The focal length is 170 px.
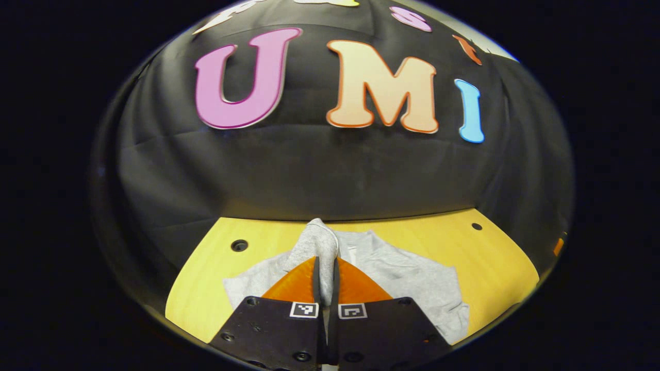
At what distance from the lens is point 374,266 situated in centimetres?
31.7

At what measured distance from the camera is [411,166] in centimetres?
43.0

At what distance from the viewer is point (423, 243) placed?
396 millimetres

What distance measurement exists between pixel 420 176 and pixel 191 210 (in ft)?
2.49

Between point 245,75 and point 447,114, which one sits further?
point 447,114

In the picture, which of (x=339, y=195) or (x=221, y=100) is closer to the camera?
(x=221, y=100)

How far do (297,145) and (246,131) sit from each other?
0.447ft

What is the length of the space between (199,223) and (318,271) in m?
0.57

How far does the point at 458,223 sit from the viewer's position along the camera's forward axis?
0.46 m

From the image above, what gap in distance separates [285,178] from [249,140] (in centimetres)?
14.6

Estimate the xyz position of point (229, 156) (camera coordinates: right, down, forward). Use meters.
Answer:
(-0.265, -0.095, 0.371)

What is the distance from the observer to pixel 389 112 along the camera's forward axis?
13.98 inches

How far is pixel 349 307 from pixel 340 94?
0.41 m

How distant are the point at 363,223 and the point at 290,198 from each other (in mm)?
245

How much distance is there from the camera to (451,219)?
488mm

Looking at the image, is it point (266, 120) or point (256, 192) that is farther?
point (256, 192)

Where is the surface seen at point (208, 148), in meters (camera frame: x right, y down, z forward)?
(-0.329, -0.123, 0.346)

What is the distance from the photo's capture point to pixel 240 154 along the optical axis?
1.226ft

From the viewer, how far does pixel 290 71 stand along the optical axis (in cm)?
28.1

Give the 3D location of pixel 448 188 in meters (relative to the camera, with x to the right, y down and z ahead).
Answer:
(0.402, 0.001, 0.452)

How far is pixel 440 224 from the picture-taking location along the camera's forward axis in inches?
18.51
